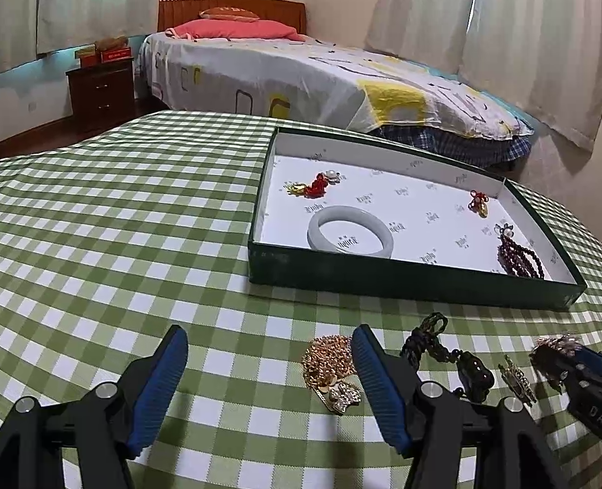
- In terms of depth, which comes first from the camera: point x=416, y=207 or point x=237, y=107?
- Point x=416, y=207
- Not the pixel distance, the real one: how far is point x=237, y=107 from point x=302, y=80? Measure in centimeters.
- 30.4 cm
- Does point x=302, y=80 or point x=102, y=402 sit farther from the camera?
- Point x=302, y=80
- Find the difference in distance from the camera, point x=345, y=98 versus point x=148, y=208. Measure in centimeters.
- 28.7 cm
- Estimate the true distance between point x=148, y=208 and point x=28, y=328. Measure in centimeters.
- 14.3 cm
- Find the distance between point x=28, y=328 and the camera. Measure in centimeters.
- 12.7 cm
